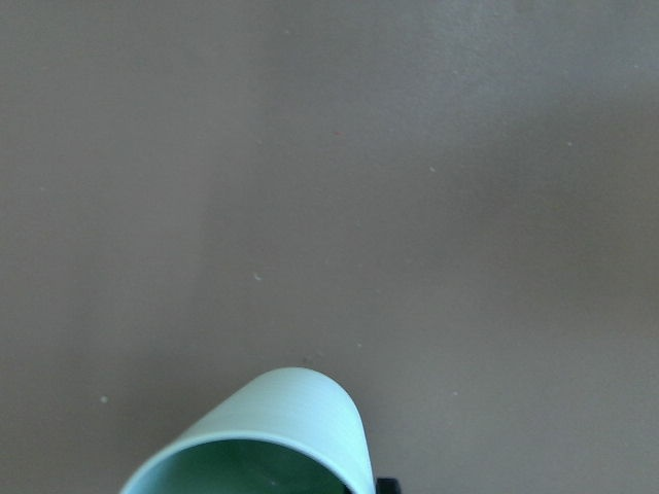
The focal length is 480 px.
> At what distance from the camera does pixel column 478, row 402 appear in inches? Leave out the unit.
8
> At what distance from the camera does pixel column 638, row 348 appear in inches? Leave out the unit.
8
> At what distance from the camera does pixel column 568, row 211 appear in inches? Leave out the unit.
8
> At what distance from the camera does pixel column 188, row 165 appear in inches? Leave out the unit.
9
